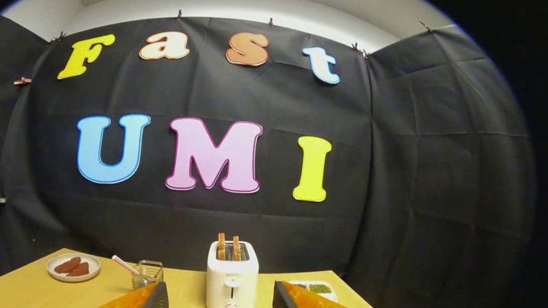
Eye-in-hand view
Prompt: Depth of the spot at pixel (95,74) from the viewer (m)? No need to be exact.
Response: 0.67

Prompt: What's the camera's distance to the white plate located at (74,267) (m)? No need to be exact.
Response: 0.36

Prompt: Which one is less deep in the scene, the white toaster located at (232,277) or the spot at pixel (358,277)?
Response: white toaster located at (232,277)

